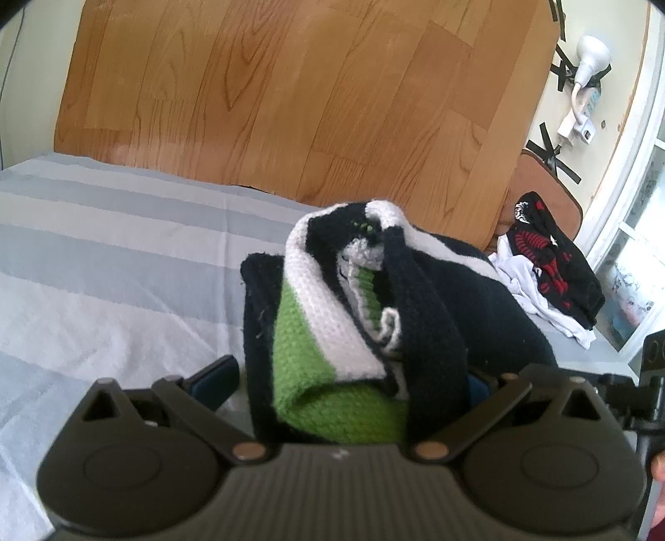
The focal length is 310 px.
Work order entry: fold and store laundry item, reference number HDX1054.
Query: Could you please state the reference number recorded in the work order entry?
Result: The reference number recorded is HDX1054.
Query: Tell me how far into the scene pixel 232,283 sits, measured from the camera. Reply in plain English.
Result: Pixel 232,283 lies at roughly 21.0 centimeters from the camera.
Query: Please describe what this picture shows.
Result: A black gripper is positioned at a folded green, white and dark knit item on a striped surface, with a wood-grain panel and other fabric items in the background.
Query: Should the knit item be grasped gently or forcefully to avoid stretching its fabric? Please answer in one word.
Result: Gently
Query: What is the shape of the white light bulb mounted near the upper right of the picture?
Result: The bulb has a rounded head that tapers toward its base.
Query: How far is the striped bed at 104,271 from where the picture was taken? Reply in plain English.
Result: Seen from the camera, the striped bed at 104,271 lies at a depth of 16.5 centimeters.
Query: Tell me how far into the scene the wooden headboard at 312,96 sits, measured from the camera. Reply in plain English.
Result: From where the picture was taken, the wooden headboard at 312,96 is about 36.0 centimeters away.
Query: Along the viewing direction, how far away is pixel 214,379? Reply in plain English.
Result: Relative to the camera, pixel 214,379 sits at a depth of 11.1 centimeters.
